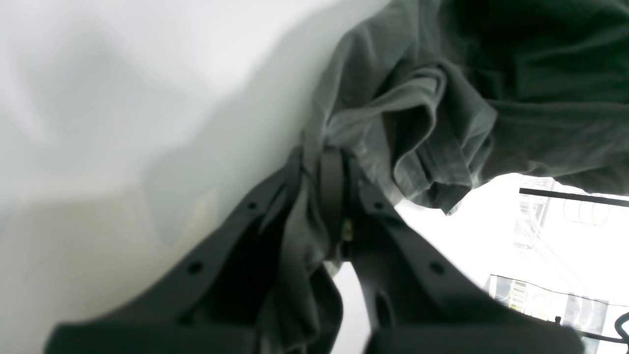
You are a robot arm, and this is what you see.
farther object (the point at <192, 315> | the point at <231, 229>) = The point at <231, 229>.
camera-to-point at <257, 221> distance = 7.9 cm.
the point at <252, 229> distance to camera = 7.6 cm.
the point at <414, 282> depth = 6.2 cm.
